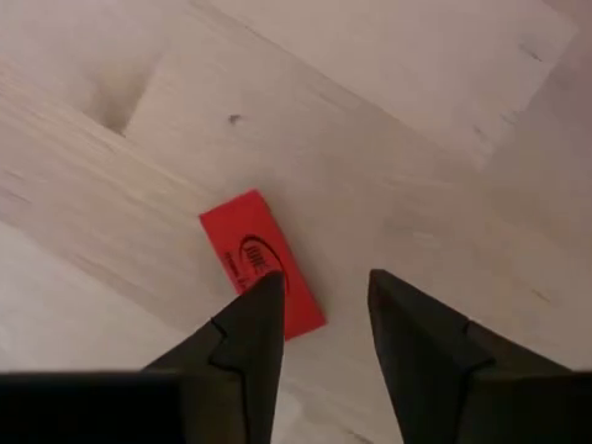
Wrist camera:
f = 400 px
Check whether the red block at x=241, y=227 sits less than 20 mm away from the jaw tips. Return a boolean. False
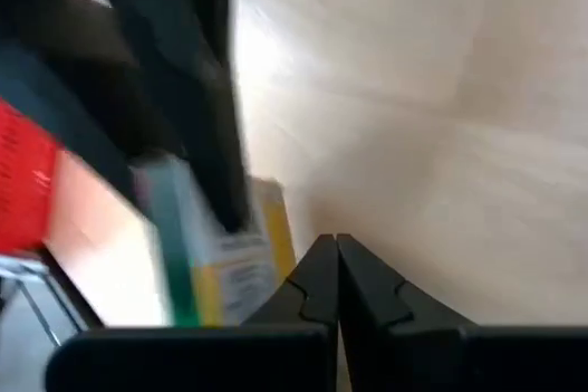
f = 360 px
Check whether the red block at x=1, y=147 sits less than 600 mm away from the jaw tips. Return a boolean. True
